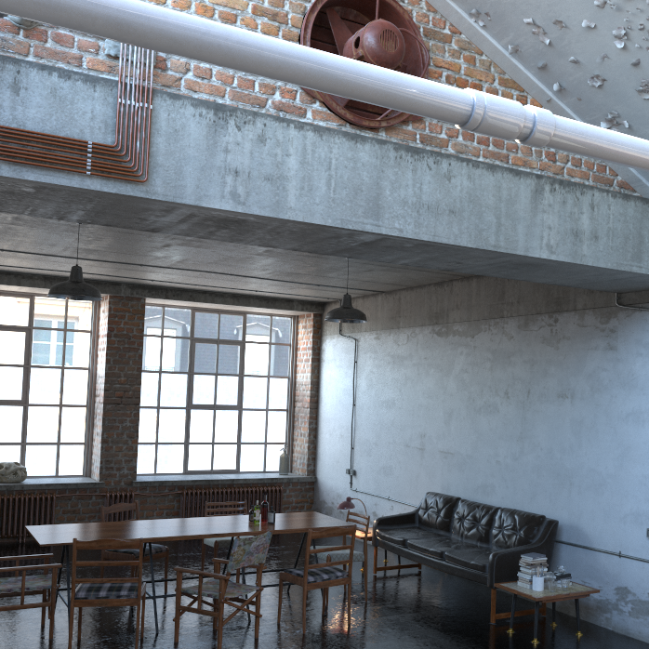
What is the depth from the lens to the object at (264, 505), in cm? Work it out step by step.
Edges: (265, 491), (264, 524)
Real size across the view ≈ 34.9 cm
Apparent size = √((265 - 264)² + (524 - 491)²) = 33 px
Focal length ≈ 820 px
Depth = focal length · real size / apparent size = 820 · 34.9 / 33 = 867.2 cm
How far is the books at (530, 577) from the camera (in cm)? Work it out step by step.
Edges: (517, 574), (545, 577)
Real size across the view ≈ 28.7 cm
Apparent size = √((545 - 517)² + (577 - 574)²) = 28 px
Depth = focal length · real size / apparent size = 820 · 28.7 / 28 = 840.5 cm
